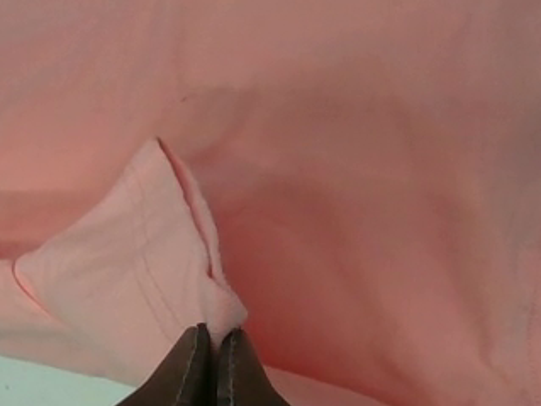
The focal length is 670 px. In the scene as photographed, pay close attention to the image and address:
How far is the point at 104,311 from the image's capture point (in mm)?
273

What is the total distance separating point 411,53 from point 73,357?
25.0cm

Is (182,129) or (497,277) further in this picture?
(182,129)

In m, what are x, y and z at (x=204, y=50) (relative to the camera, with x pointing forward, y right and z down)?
(0.339, -0.033, -0.076)

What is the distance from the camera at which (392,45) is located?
31.0 centimetres

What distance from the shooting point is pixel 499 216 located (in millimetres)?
306

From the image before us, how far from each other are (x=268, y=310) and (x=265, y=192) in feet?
0.203

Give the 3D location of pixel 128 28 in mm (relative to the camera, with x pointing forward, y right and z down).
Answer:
(351, -74, -90)

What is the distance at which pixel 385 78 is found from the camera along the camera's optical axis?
1.027ft

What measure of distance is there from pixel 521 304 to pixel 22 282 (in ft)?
0.846

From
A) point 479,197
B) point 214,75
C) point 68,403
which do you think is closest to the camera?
point 479,197

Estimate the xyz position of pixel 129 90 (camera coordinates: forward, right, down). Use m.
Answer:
(0.356, -0.075, -0.059)

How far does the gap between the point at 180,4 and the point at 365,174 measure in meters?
0.125

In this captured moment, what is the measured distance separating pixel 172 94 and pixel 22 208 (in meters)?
0.120

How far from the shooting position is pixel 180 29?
342 millimetres

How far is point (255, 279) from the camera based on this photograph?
35.0 centimetres

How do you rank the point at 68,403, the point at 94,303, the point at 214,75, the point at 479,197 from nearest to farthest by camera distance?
the point at 94,303, the point at 479,197, the point at 214,75, the point at 68,403

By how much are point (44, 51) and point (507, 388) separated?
299mm

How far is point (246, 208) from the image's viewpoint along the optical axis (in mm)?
346

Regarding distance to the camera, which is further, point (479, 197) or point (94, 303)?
point (479, 197)

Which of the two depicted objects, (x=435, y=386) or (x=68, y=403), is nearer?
(x=435, y=386)

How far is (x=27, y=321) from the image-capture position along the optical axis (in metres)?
0.379

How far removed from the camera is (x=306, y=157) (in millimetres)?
331
